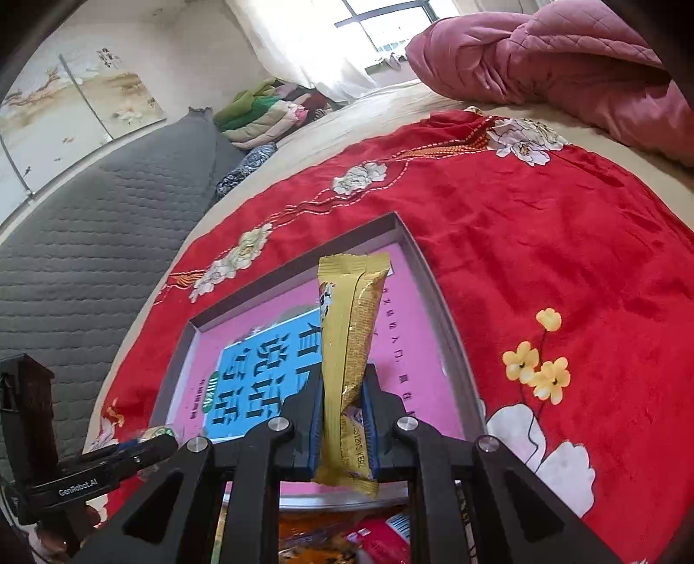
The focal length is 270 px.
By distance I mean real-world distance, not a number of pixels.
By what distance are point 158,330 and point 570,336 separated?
1.948ft

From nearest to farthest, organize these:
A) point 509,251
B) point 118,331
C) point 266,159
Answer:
point 509,251
point 118,331
point 266,159

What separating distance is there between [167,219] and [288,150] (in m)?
0.586

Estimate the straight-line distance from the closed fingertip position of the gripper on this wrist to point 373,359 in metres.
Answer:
0.055

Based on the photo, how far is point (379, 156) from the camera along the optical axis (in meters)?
0.410

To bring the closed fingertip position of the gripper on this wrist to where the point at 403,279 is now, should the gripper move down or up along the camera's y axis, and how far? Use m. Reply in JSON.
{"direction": "up", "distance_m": 0.056}

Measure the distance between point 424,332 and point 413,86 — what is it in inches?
53.68

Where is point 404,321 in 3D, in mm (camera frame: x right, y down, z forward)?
(44, 13, 189)

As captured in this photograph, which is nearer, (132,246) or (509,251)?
(509,251)

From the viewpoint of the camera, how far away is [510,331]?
5.49 inches

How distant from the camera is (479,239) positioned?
0.189 metres

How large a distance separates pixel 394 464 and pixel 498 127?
407mm

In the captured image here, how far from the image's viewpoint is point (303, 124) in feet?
4.827

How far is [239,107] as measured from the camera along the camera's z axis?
1.323 metres

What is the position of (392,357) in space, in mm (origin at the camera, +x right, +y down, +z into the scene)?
(32, 36, 174)

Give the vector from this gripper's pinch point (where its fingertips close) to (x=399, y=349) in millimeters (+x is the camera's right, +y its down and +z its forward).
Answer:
(36, -6, 46)

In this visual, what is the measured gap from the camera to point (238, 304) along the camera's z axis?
308 millimetres

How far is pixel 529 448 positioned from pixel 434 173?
0.307 meters

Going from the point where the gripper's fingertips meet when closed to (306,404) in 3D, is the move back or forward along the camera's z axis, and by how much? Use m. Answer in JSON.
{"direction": "back", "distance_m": 0.035}

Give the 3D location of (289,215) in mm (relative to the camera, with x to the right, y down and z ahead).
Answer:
(-91, -148, 423)

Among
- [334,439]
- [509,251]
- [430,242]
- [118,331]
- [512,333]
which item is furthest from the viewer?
[118,331]

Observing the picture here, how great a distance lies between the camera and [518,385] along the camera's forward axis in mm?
118

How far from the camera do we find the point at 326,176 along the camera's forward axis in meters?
0.465

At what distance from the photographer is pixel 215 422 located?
0.213m

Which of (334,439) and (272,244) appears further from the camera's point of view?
(272,244)

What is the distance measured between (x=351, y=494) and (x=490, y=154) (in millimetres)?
386
